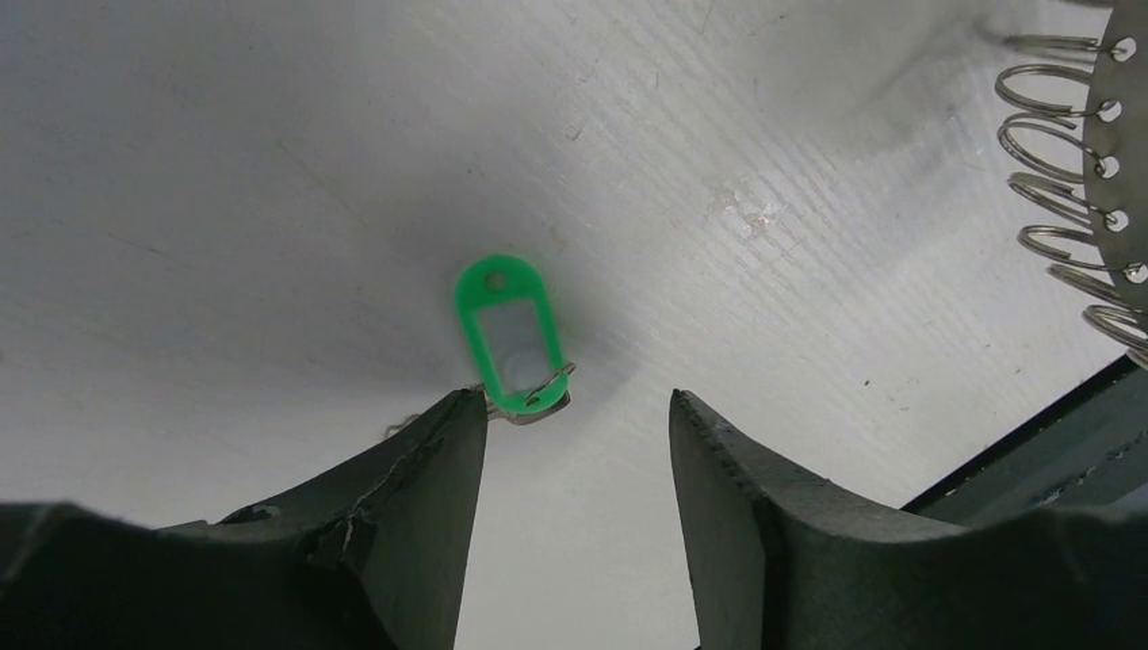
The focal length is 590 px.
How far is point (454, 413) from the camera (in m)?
0.122
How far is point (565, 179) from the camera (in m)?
0.130
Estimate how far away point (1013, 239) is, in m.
0.178
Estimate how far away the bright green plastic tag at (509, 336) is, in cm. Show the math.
True size ~ 2.2 cm
Endpoints: (472, 348), (554, 322)
Apparent size = sqrt((554 - 472)**2 + (348 - 322)**2) = 86 px
Depth = focal length * true size / apparent size = 590 * 2.2 / 86 = 15.1 cm
